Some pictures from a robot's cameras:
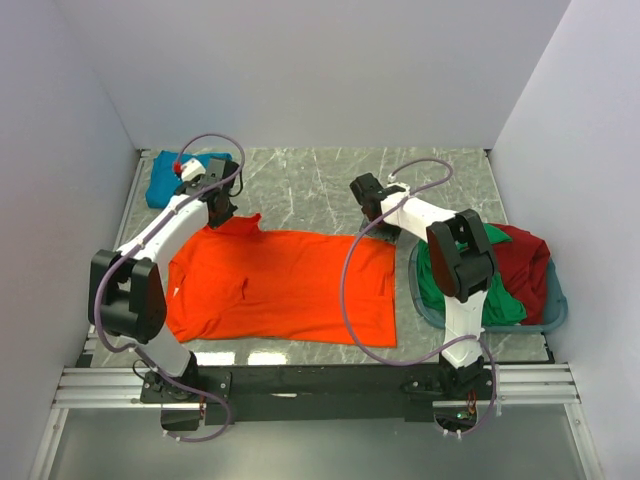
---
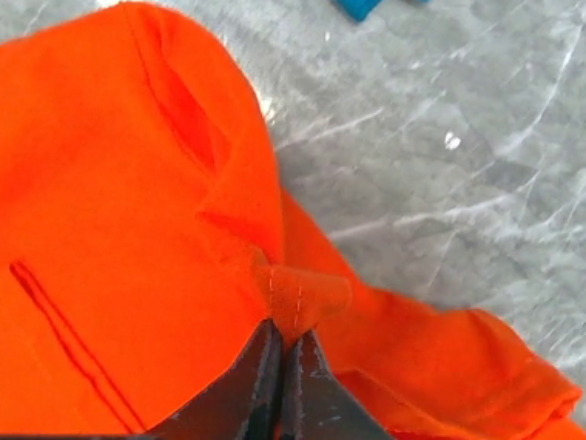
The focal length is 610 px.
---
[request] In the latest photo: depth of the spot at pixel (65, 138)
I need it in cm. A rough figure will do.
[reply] 24 centimetres or so.
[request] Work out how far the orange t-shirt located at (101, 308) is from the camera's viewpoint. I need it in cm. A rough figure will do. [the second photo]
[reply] About 25 centimetres.
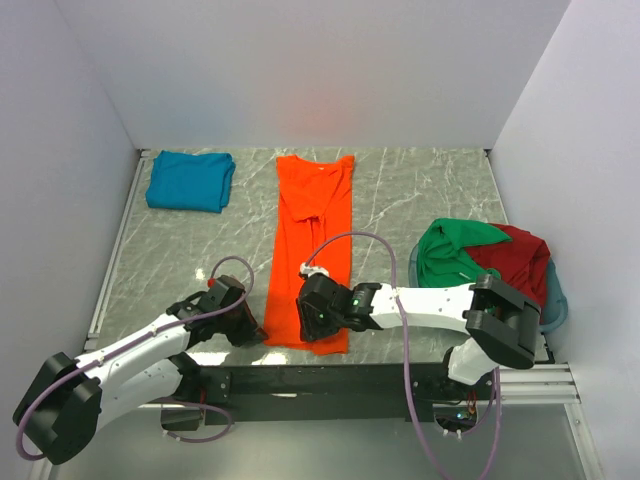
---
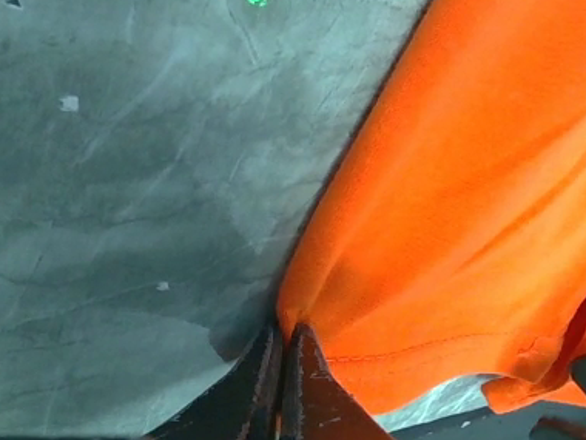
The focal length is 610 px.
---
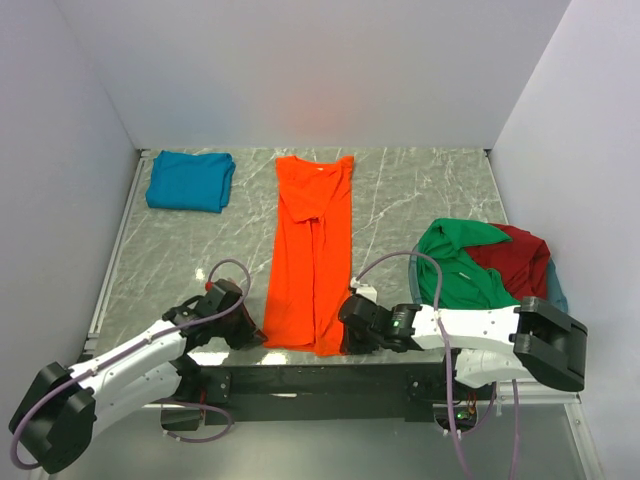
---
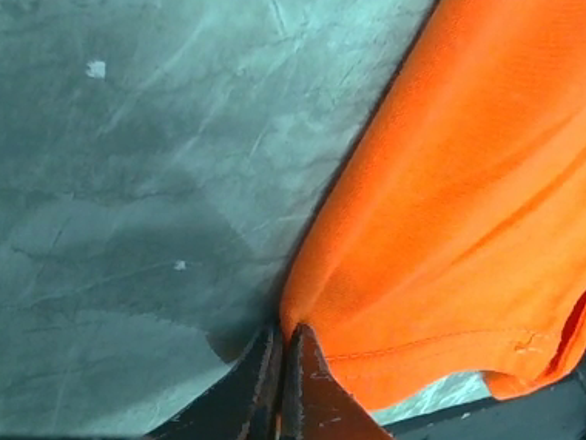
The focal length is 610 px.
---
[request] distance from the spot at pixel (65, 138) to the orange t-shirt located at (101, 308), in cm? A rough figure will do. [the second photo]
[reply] I get 7 centimetres.
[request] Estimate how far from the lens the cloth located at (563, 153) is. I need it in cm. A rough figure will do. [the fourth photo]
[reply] Estimated at 16 centimetres.
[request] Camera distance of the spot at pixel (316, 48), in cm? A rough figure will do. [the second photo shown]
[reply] I'd say 25 centimetres.
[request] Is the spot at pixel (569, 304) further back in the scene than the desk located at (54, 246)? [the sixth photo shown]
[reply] Yes.
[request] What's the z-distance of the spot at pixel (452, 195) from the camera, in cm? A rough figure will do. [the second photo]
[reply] Depth: 26 centimetres.
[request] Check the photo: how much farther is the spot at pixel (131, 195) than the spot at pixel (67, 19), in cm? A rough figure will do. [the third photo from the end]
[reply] It's 2 centimetres farther away.
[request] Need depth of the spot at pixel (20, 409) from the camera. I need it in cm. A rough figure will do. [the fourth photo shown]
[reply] I'd say 12 centimetres.
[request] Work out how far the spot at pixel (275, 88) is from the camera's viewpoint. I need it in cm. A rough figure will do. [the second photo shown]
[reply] It's roughly 25 centimetres from the lens.
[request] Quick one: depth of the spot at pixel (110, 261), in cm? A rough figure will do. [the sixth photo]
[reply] Depth: 11 centimetres.
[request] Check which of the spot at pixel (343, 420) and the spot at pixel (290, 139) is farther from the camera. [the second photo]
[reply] The spot at pixel (290, 139) sits farther back.
